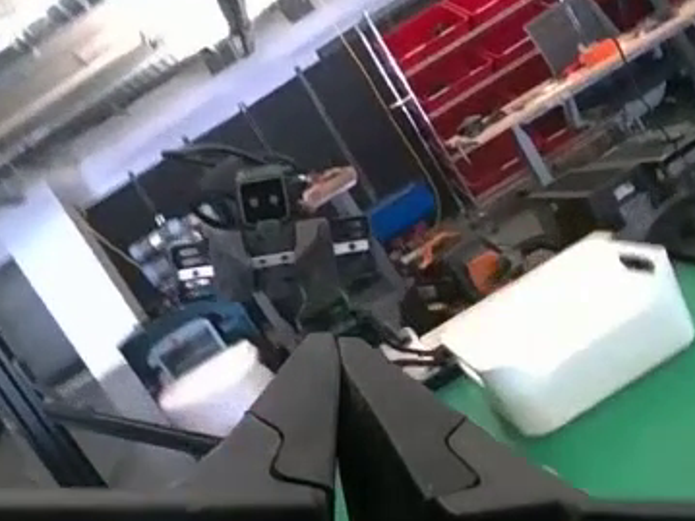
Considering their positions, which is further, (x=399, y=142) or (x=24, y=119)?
(x=399, y=142)

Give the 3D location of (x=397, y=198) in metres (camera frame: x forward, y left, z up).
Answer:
(4.250, -0.320, 0.415)

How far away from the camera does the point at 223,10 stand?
3.865 metres

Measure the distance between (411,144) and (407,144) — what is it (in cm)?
2.5

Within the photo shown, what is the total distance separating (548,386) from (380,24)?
378.9cm

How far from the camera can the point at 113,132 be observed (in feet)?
13.291

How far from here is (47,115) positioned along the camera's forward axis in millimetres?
3707

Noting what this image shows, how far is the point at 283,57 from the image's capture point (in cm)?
406.6

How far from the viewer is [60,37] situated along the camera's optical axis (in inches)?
138.29

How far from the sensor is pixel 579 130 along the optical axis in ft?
12.205

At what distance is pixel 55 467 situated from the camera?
2.353 ft

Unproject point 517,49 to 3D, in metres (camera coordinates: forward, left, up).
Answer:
(3.911, -1.018, 1.281)

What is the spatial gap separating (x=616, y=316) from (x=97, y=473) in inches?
23.51

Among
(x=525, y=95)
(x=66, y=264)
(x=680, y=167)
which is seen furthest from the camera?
(x=66, y=264)

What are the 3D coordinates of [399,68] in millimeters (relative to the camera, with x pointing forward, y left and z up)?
(4039, -320, 1221)

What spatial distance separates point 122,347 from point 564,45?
2754 mm

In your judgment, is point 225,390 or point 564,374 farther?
point 225,390

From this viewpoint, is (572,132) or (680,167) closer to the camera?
(680,167)

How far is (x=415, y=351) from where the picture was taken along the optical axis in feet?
2.627

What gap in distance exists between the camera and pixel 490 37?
391.9 centimetres

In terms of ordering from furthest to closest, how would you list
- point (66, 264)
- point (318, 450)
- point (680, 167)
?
1. point (66, 264)
2. point (680, 167)
3. point (318, 450)

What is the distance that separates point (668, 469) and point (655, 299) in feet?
0.505

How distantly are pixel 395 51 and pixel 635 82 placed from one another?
54.59 inches
